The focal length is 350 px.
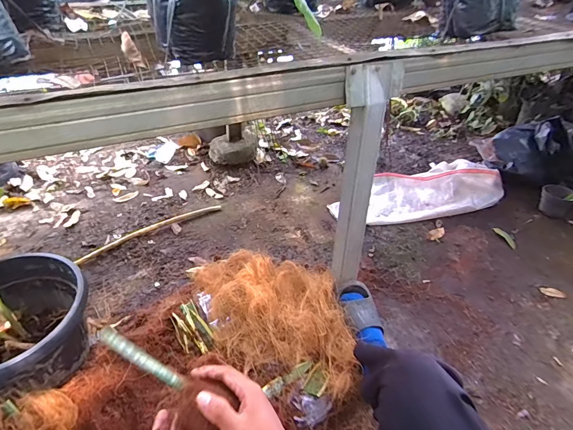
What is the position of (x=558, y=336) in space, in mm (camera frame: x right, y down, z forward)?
(797, 357, 1063)

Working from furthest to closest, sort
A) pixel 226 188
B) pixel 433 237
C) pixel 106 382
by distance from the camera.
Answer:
pixel 226 188 > pixel 433 237 > pixel 106 382

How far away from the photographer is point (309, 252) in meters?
1.279

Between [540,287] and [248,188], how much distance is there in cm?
114.6

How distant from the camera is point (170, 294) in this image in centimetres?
108.1

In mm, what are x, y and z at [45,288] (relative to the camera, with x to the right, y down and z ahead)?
(-643, 195, 908)

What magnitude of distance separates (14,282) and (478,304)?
4.433 ft

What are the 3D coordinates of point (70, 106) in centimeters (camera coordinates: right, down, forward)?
(-31.7, -15.9, 50.1)

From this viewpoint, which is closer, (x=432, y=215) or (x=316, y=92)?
(x=316, y=92)

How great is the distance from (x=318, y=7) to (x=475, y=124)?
1.408m

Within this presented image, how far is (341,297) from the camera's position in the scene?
93.7cm

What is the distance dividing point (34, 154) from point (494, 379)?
3.759 ft

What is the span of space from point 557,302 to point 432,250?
0.399 meters

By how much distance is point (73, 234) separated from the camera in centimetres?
128.4

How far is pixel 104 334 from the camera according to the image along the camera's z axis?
0.414 m

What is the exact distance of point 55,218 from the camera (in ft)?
4.430

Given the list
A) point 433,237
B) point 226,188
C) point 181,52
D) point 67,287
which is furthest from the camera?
point 226,188

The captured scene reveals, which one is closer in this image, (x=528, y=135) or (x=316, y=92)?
(x=316, y=92)

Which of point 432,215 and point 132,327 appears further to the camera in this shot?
point 432,215

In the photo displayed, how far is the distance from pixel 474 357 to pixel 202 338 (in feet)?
2.449

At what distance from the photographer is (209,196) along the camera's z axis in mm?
1521

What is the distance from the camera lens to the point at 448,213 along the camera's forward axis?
4.927 ft

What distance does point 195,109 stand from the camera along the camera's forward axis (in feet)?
1.891
